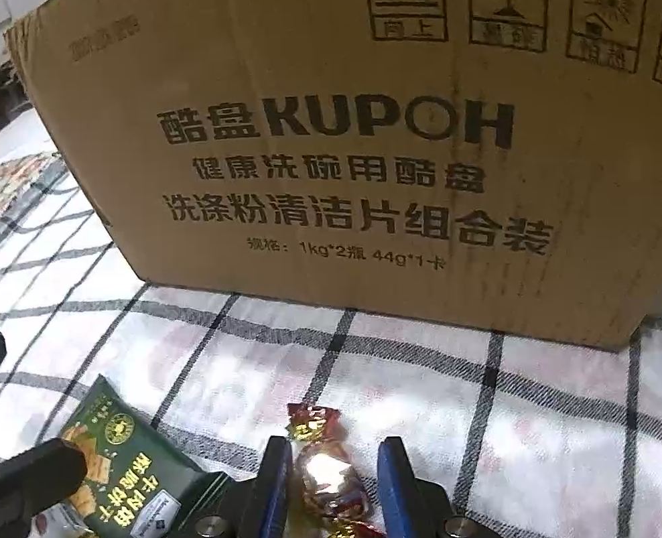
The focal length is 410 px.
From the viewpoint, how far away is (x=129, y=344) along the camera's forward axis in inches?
7.14

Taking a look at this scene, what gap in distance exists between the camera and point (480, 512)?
0.107 metres

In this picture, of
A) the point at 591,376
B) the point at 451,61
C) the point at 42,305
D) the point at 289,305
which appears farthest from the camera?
the point at 42,305

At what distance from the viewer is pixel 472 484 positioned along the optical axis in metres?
0.115

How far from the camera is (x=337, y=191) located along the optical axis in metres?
0.123

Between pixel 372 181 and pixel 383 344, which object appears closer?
pixel 372 181

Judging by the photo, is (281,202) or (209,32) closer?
(209,32)

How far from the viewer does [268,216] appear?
141 mm

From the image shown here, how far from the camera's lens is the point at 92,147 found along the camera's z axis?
0.135 metres

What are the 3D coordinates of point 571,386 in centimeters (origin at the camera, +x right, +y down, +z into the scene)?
(9.0, 4.1, 13.0)

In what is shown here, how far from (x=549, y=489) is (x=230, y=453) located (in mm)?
113

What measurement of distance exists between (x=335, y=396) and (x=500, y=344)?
0.220ft

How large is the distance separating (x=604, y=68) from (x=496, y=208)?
0.167 ft

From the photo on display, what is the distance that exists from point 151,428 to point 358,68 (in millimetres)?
140

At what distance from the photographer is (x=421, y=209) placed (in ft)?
0.388

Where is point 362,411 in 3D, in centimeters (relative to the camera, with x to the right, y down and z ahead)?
(1.1, 5.0, 14.0)

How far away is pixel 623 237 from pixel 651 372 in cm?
7.2

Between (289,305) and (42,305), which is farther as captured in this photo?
(42,305)

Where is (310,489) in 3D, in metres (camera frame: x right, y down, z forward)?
(-0.006, 0.064, 0.108)

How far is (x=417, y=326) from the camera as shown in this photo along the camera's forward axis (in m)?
0.161

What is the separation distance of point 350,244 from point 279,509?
86 millimetres

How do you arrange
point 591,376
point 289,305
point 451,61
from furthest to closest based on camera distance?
point 289,305
point 591,376
point 451,61

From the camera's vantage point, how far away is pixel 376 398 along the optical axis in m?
0.142
